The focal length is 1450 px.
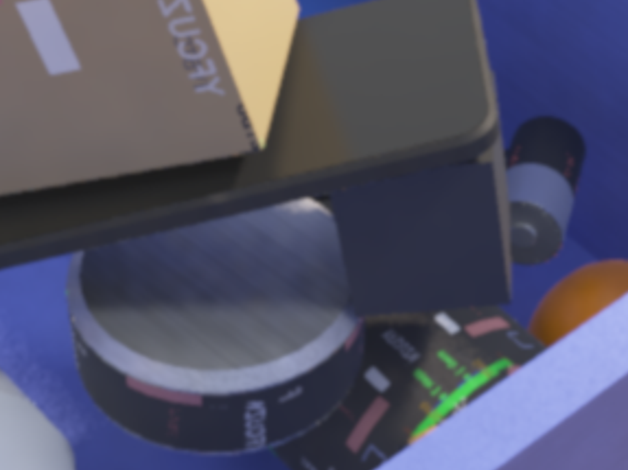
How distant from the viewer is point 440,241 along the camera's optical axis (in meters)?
0.381

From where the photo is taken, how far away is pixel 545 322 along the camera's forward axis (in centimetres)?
48.7

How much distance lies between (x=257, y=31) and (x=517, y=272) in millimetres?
224

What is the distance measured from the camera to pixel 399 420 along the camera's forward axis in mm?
424

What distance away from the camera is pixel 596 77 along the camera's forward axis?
1.706 ft

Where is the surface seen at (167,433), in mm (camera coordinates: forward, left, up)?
(397, 40, -55)

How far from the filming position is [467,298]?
1.281ft

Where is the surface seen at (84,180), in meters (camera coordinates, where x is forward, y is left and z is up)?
(0.380, 0.059, 0.014)

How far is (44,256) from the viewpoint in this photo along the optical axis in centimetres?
37.9

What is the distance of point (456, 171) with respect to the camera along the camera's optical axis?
368 mm

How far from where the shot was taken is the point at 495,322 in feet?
1.468

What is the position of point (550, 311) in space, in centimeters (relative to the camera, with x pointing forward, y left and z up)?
(48.8, -8.0, -2.6)

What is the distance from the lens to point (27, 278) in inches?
22.44
